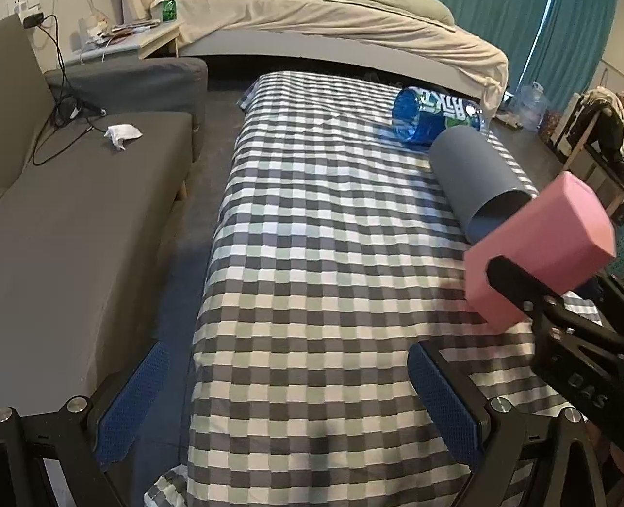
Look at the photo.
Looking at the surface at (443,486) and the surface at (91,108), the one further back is the surface at (91,108).
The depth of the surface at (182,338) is 60.6 cm.
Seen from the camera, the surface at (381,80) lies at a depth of 158.4 cm.
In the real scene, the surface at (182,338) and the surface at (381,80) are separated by 174.7 cm, point to point.
